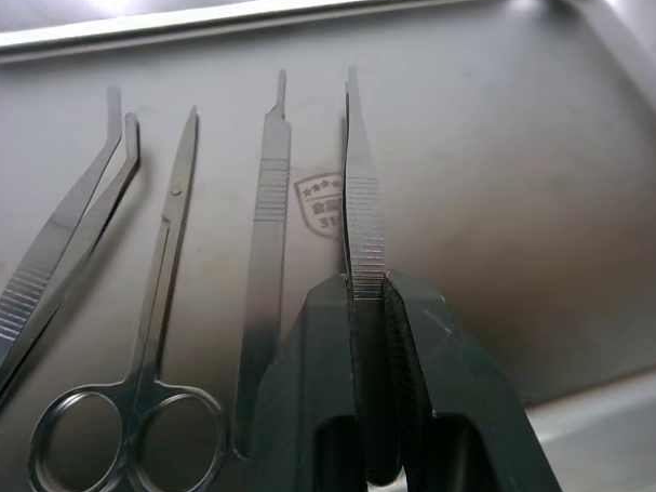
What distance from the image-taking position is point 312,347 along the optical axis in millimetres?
68

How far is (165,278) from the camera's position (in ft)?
0.37

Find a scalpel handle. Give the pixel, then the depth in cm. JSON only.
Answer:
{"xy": [263, 254], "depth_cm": 11.8}

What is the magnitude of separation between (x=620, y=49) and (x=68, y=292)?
21.6 cm

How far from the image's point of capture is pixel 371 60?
15.6 centimetres

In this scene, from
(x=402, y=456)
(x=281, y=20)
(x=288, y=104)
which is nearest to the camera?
(x=402, y=456)

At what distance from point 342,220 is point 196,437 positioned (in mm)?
66

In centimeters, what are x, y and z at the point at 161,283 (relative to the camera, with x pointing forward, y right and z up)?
(11.2, -4.4, -1.0)

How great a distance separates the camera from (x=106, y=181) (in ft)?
0.41

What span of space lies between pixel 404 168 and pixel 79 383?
0.10 m

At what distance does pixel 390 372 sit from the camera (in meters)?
0.08

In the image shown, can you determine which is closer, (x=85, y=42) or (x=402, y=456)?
(x=402, y=456)

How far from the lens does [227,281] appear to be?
0.11 meters

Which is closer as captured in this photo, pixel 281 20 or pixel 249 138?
pixel 249 138

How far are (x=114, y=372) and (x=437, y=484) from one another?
0.248ft

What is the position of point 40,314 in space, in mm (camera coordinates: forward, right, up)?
(104, -72, -17)

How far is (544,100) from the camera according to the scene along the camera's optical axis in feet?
0.51

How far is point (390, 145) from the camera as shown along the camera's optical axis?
0.13 m
